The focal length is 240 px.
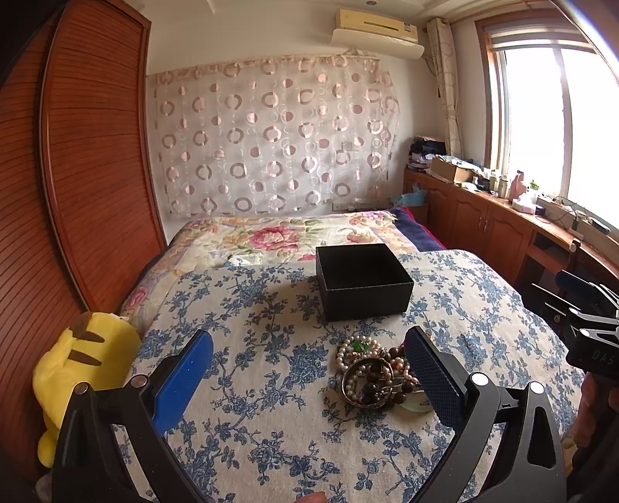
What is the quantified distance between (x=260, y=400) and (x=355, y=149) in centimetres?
219.0

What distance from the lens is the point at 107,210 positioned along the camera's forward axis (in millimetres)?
700

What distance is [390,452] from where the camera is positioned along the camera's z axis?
0.165 metres

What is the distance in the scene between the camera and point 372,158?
79.82 inches

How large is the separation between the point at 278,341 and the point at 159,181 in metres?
2.243

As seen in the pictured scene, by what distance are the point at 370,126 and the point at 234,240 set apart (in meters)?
1.623

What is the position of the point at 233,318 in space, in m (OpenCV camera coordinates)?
(-0.115, 0.083, 0.342)

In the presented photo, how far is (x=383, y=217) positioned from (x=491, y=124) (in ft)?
4.403

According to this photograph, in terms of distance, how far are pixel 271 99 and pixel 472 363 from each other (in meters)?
2.183

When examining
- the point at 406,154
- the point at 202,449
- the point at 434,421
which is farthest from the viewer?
the point at 406,154

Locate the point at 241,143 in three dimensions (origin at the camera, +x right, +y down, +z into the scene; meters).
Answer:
(-0.592, -1.047, 1.841)

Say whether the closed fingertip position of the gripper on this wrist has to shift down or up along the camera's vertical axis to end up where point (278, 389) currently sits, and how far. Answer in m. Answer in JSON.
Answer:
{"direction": "down", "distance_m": 0.107}

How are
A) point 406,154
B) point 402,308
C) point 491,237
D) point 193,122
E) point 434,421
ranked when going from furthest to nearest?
point 406,154
point 193,122
point 491,237
point 402,308
point 434,421

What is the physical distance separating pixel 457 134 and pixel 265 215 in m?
2.007

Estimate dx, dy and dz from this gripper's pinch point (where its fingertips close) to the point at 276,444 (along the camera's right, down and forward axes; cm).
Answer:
(-3.1, 14.1, 5.0)

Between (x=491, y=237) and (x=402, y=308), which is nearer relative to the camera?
(x=402, y=308)

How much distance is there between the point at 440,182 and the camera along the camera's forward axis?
1.665 metres

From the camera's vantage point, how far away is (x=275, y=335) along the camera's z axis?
12.28 inches

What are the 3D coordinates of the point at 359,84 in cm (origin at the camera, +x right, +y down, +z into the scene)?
(45.9, -162.6, 168.4)

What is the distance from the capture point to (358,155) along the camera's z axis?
202.3 cm

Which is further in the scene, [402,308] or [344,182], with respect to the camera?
[344,182]

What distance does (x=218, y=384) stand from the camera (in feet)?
0.791

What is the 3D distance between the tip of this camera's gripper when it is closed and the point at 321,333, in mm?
194

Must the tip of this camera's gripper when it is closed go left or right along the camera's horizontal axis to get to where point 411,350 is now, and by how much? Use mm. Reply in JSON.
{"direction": "right", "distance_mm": 49}

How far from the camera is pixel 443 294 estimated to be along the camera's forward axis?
37.2 centimetres

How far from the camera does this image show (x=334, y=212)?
228.8 cm

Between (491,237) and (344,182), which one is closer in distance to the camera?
(491,237)
